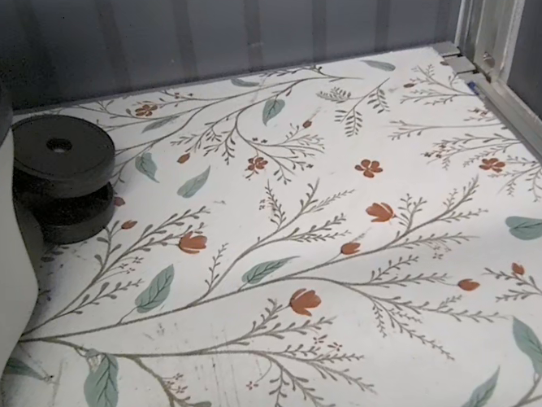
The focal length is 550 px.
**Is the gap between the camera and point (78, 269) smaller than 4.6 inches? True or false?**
False

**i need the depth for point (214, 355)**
9.7 inches

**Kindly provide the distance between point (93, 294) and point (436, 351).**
6.7 inches

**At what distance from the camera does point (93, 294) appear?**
11.0 inches

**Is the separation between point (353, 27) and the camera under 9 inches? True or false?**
False

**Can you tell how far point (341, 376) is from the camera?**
9.1 inches

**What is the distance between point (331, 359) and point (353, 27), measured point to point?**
12.5 inches

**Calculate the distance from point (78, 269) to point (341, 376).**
5.9 inches

